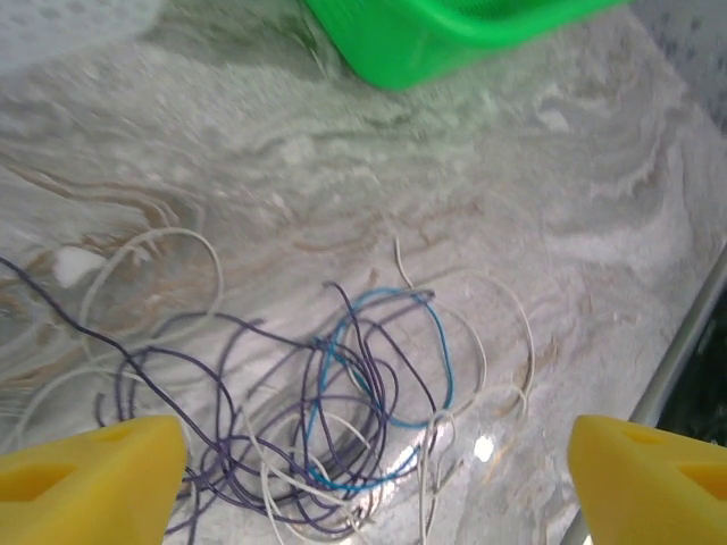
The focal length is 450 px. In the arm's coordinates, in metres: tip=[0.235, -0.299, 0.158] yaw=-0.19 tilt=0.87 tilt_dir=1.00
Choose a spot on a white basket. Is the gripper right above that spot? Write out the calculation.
White basket: pixel (39, 28)
Going straight down, the gripper lands at: (260, 435)
Gap right in the picture: about -0.118 m
Gap up in the picture: about 0.169 m
Picture right, in the arm's axes = (cos(yaw), sin(yaw)) = (cos(-0.19), sin(-0.19)) = (0.982, -0.189)
Picture up, in the arm's axes = (-sin(yaw), cos(yaw)) = (0.189, 0.982)
Move = gap right * picture right + gap up * picture up = -0.118 * (0.982, -0.189) + 0.169 * (0.189, 0.982) = (-0.084, 0.188) m
Target = tip + move = (0.235, -0.299) + (-0.084, 0.188) = (0.151, -0.111) m
Length of the move = sqrt((-0.084)^2 + 0.188^2) = 0.206 m
Lined up (within 0.02 m)? 0.206 >= 0.02, so no
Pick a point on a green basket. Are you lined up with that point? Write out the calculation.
Green basket: pixel (398, 42)
Going straight down, the gripper lands at: (260, 435)
Gap right in the picture: about 0.047 m
Gap up in the picture: about 0.204 m
Picture right, in the arm's axes = (cos(yaw), sin(yaw)) = (cos(-0.19), sin(-0.19)) = (0.982, -0.189)
Picture up, in the arm's axes = (-sin(yaw), cos(yaw)) = (0.189, 0.982)
Move = gap right * picture right + gap up * picture up = 0.047 * (0.982, -0.189) + 0.204 * (0.189, 0.982) = (0.085, 0.191) m
Target = tip + move = (0.235, -0.299) + (0.085, 0.191) = (0.320, -0.108) m
Length of the move = sqrt(0.085^2 + 0.191^2) = 0.209 m
Lined up (within 0.02 m)? 0.209 >= 0.02, so no
